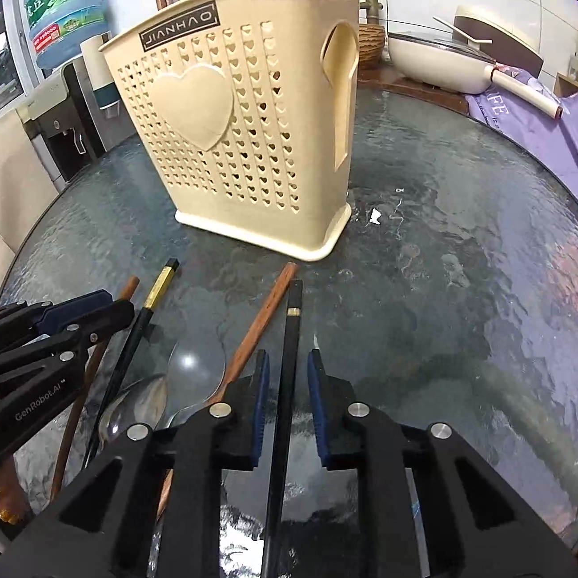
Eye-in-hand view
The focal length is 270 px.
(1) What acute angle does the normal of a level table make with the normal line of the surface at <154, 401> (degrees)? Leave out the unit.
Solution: 10
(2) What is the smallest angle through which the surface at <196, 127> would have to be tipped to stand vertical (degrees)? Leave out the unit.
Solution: 1
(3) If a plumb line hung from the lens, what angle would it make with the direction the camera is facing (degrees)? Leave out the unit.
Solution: 35
